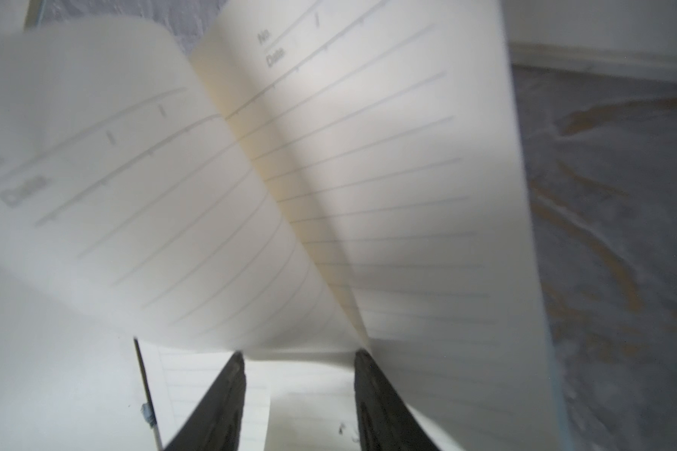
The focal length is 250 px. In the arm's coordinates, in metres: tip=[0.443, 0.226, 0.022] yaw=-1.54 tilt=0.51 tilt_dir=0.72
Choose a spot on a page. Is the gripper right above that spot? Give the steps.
Page: pixel (362, 93)
Spot straight below the gripper: (310, 356)
Gap right in the picture ~ 0.021 m
Gap up in the picture ~ 0.085 m
Picture right, in the arm's axes = (cos(yaw), sin(yaw)) = (cos(-1.54), sin(-1.54)) = (0.031, -1.000)
Picture up, in the arm's axes = (-sin(yaw), cos(yaw)) = (1.000, 0.031)
Move = gap right * picture right + gap up * picture up = 0.021 * (0.031, -1.000) + 0.085 * (1.000, 0.031) = (0.086, -0.018) m
Target = tip + move = (0.443, 0.226) + (0.086, -0.018) = (0.529, 0.208) m
Length of the move = sqrt(0.086**2 + (-0.018)**2) = 0.088 m
Lined up (within 0.02 m)? 0.088 >= 0.02, so no
